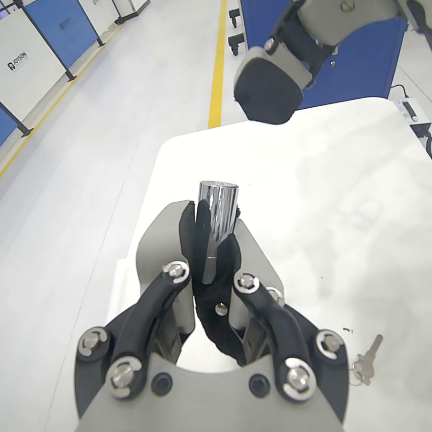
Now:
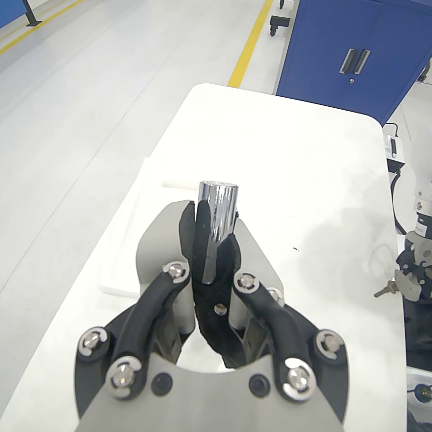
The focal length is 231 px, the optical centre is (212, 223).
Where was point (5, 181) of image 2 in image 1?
[32, 290]
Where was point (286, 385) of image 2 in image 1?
on the gripper
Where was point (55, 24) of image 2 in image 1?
[45, 125]
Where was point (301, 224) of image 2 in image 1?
[342, 284]
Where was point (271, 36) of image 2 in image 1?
[235, 56]
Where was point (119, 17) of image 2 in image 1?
[96, 99]
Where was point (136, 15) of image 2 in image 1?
[110, 90]
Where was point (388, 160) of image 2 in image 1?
[412, 126]
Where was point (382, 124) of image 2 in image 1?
[386, 95]
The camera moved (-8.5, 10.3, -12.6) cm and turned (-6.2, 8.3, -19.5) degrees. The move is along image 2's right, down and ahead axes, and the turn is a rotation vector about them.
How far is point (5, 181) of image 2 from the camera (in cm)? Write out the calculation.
In image 1: (32, 290)
Lens distortion: too large to triangulate
Depth by eye ≈ 131.4 cm
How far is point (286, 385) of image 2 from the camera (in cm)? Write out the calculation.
In image 1: it moves with the camera, so can't triangulate
Depth by eye ≈ 5.7 cm
